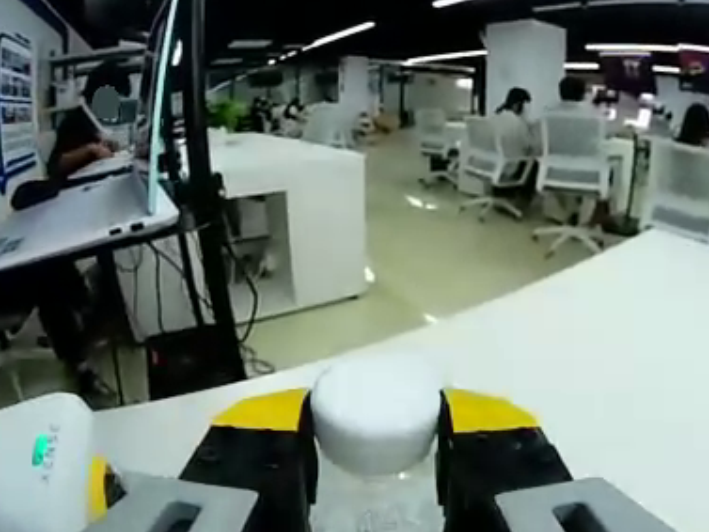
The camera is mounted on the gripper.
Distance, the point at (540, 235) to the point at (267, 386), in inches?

123.3 inches

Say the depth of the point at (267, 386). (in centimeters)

35.5 centimeters

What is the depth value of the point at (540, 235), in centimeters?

302.3 centimeters

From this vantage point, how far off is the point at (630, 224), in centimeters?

267.4 centimeters

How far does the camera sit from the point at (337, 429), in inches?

4.0 inches

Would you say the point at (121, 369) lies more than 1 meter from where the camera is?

Yes

